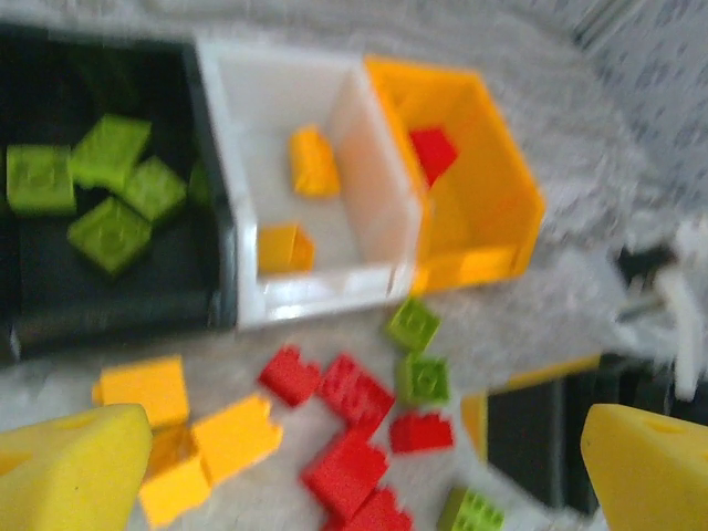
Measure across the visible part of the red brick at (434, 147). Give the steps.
Real size ≈ 3.9 cm
Endpoints: (427, 128), (444, 172)
Apparent size = √((444 - 427)² + (172 - 128)²) = 47 px
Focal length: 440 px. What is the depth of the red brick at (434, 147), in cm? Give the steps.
Depth = focal length × real size / apparent size = 440 × 3.9 / 47 = 36.5 cm
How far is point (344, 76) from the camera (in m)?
0.33
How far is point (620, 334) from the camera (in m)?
0.43
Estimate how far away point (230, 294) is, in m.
0.24
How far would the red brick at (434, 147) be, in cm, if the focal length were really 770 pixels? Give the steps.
Depth = focal length × real size / apparent size = 770 × 3.9 / 47 = 63.9 cm
